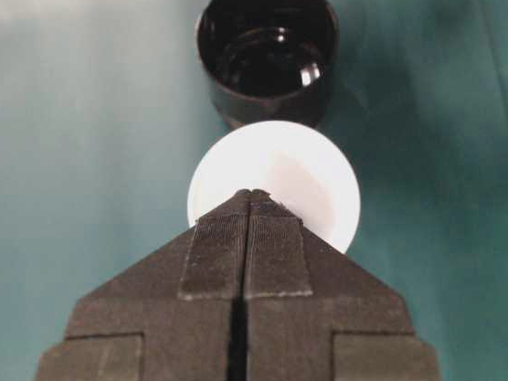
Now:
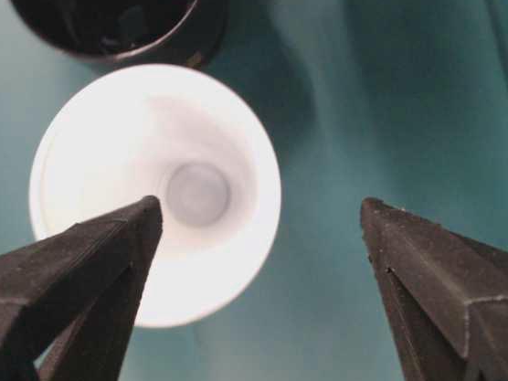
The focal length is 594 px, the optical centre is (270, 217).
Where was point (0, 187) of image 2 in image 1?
[131, 214]
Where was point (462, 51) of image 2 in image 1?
[486, 147]
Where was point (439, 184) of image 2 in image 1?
[467, 241]
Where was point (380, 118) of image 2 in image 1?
[423, 189]
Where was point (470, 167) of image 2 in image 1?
[490, 231]
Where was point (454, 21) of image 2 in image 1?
[480, 126]
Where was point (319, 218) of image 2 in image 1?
[373, 259]
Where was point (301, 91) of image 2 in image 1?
[366, 165]
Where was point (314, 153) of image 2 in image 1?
[372, 210]
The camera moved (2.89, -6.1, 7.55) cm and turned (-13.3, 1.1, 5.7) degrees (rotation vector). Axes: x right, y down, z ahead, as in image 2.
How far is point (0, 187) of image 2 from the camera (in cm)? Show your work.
Same point in image 1: (131, 214)
Lens distortion: small
Without the rotation = (131, 214) rotated by (13.3, -1.1, -5.7) degrees = (108, 88)
Parallax in x = 108 − 0 = 108 px
Pixels from centre = 108 − 270 = -162 px
Depth = (focal length × move right − pixels from centre × move ahead) ÷ parallax = (594 × 2.89 − (-162) × 7.55) ÷ 108 = (1716.66 − (-1223.1)) ÷ 108 = 2939.76 ÷ 108 = 27.2 cm
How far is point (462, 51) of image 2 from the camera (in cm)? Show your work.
Same point in image 1: (486, 147)
Lens distortion: small
Without the rotation = (486, 147) rotated by (13.3, -1.1, -5.7) degrees = (470, -21)
Parallax in y = -21 − 51 = -72 px
Pixels from centre = -21 − 217 = -238 px
Depth = (focal length × move down − pixels from centre × move ahead) ÷ parallax = (594 × (-6.1) − (-238) × 7.55) ÷ (-72) = (-3623.4 − (-1796.9)) ÷ (-72) = -1826.5 ÷ (-72) = 25.4 cm
